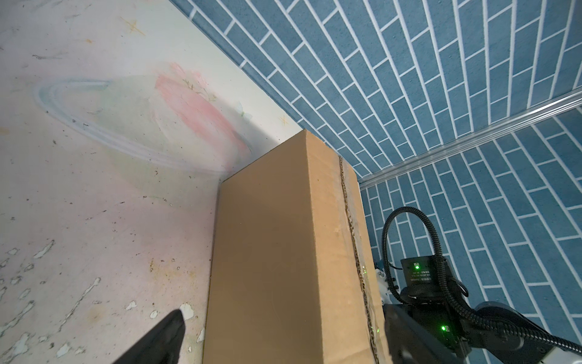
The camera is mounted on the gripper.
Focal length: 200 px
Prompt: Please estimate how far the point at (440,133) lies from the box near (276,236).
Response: 75.2 centimeters

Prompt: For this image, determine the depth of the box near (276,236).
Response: 20.3 centimeters

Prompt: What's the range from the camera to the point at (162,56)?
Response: 32.2 centimeters

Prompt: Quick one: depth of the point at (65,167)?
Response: 19.9 centimeters

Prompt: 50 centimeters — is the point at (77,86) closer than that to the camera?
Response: yes

